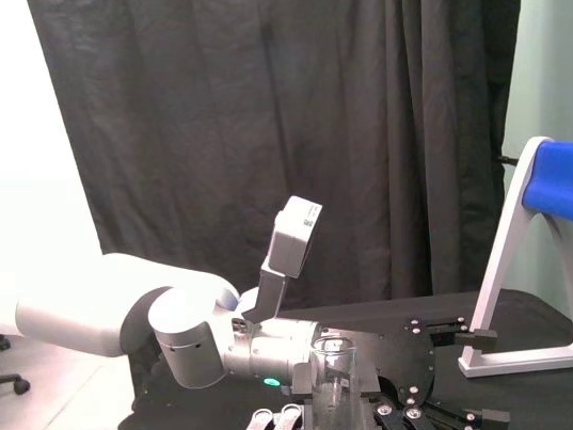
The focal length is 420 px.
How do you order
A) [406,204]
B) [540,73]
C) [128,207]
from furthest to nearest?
[128,207] → [540,73] → [406,204]

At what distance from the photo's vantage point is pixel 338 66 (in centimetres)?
111.4

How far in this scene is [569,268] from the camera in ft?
1.474

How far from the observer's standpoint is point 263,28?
3.709 ft

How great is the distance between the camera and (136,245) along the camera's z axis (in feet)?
4.438

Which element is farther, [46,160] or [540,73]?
[46,160]

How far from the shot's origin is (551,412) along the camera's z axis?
1.342ft

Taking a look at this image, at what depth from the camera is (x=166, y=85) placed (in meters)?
1.226

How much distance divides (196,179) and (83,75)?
452mm

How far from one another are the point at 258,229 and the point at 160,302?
2.855 feet

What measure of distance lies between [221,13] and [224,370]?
1.030 metres

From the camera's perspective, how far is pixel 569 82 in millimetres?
941

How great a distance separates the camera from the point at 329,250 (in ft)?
4.027

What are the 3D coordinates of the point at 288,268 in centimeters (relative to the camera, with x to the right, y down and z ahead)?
(0.2, 3.6, 28.6)

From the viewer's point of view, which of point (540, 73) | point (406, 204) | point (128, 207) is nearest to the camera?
point (406, 204)

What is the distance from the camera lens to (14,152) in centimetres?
193.0

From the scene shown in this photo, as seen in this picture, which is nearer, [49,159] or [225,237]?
[225,237]

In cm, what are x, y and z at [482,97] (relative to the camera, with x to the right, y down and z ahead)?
(38.7, -23.2, 81.2)

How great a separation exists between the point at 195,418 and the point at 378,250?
0.735 meters

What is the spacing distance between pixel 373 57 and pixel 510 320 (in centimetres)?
70.2

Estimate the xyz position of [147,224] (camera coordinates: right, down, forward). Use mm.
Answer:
(-431, 31, 1335)

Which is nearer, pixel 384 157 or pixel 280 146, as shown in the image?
pixel 384 157

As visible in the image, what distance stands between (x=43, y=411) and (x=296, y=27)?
5.656ft
